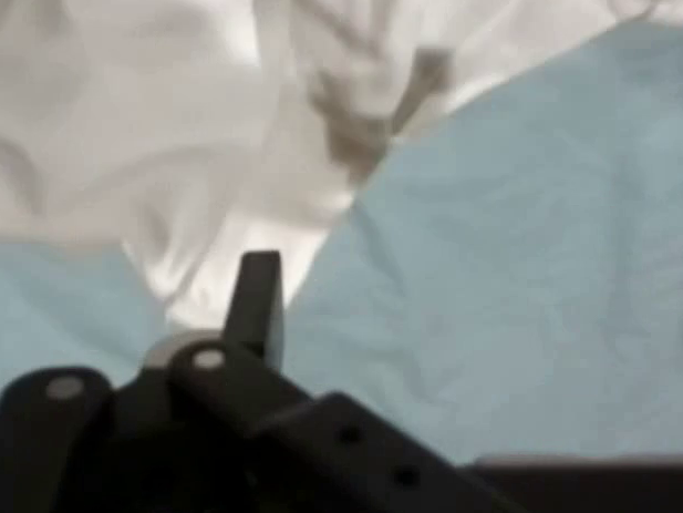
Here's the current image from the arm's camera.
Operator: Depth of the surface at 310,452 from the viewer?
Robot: It's 0.090 meters away.
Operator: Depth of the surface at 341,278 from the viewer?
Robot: It's 0.331 meters away.
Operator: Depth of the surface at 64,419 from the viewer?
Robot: It's 0.103 meters away.
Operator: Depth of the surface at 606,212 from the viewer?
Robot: It's 0.354 meters away.
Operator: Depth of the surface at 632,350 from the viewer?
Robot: It's 0.448 meters away.
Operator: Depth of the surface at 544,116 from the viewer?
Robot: It's 0.301 meters away.
